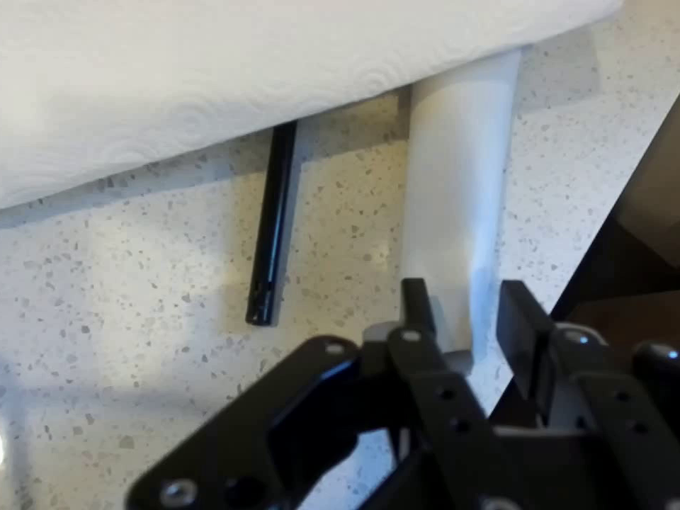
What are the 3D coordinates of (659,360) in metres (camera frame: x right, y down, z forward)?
(0.071, 0.024, 0.112)

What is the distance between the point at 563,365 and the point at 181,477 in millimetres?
80

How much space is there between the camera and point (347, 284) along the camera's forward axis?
23.1 cm

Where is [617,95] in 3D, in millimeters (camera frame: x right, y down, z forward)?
(162, -93, 296)

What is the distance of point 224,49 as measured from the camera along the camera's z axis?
0.691ft

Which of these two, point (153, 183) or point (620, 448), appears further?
point (153, 183)

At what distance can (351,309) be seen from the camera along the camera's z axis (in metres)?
0.227

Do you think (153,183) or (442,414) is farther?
(153,183)

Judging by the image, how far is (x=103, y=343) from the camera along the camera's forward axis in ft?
0.678

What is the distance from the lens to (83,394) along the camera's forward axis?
7.88 inches

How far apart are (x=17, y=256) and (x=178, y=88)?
3.60 inches

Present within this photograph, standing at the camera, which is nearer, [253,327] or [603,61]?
[253,327]

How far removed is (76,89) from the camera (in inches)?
8.36

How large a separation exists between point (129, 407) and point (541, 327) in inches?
6.05

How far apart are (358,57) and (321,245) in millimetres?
81

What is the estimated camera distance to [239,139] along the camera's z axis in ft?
0.803

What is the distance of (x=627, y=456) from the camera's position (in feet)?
0.252
